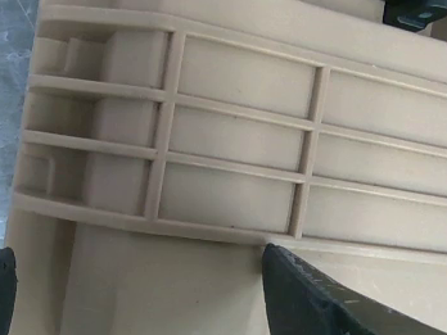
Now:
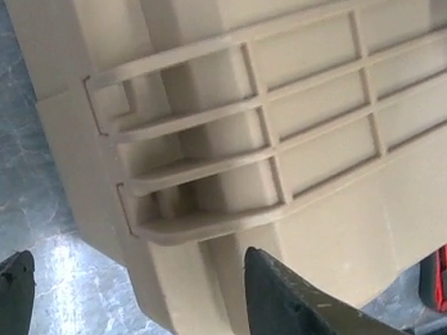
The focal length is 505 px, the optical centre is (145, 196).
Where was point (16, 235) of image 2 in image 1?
hidden
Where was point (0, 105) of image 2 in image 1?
hidden
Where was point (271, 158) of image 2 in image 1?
moved
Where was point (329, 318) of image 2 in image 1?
on the gripper
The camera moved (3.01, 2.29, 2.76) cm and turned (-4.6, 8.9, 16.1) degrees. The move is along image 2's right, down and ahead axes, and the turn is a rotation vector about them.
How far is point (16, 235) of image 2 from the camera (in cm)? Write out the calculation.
Match in image 1: hidden, so can't triangulate
Estimated depth ≈ 34.1 cm
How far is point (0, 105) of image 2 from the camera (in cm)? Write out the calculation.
Match in image 1: hidden, so can't triangulate
Estimated depth ≈ 33.0 cm
